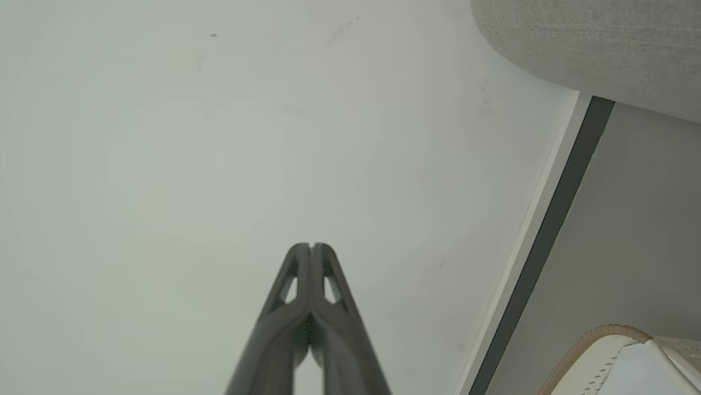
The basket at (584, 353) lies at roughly 0.443 m from the camera.
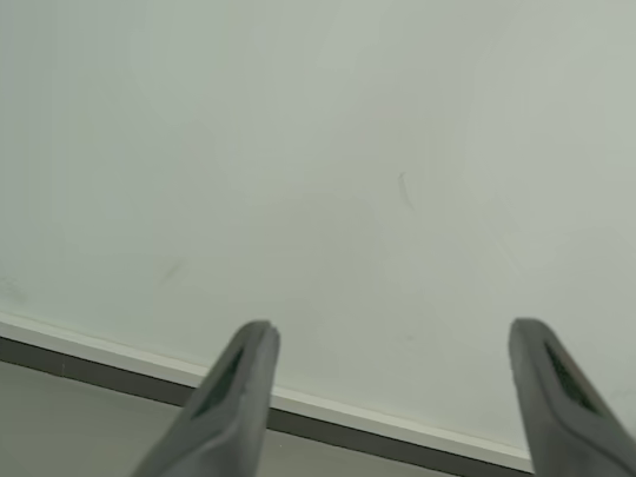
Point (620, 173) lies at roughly 0.554 m from the camera.
